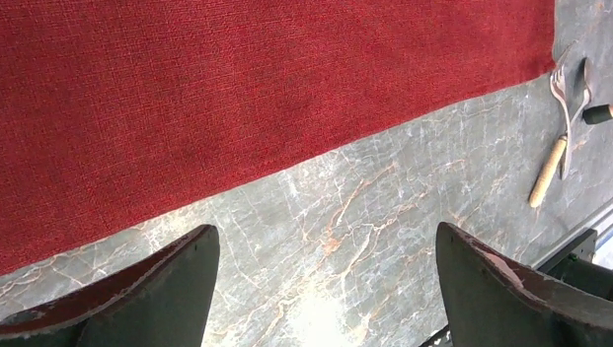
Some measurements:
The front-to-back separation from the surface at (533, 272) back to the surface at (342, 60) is 0.135 m.
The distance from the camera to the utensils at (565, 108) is 0.409 m.
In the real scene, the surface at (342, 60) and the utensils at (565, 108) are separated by 0.298 m, point to point.
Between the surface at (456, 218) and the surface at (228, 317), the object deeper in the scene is the surface at (456, 218).
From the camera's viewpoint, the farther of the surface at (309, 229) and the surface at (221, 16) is the surface at (309, 229).
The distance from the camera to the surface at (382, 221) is 0.288 m.
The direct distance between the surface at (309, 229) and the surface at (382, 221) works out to 0.063 m.
